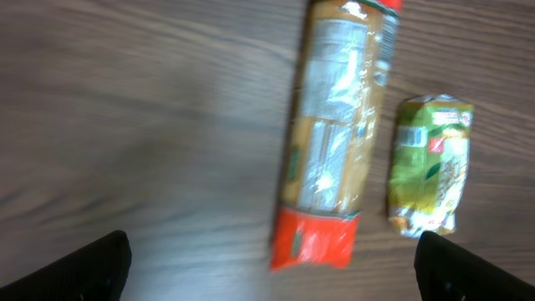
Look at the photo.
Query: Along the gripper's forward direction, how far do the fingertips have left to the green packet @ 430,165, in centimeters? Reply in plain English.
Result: Along the tool axis, the green packet @ 430,165 sits beyond the tool tip by 15.5 centimeters.
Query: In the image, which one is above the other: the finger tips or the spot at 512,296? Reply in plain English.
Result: In the image, the finger tips are above the spot at 512,296.
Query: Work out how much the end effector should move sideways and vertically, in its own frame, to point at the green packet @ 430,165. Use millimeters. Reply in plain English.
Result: The sideways and vertical offset from the gripper's axis to the green packet @ 430,165 is 155 millimeters to the right and 54 millimeters down.
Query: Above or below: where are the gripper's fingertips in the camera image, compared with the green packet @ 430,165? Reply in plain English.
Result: The gripper's fingertips appear below the green packet @ 430,165 in the camera image.
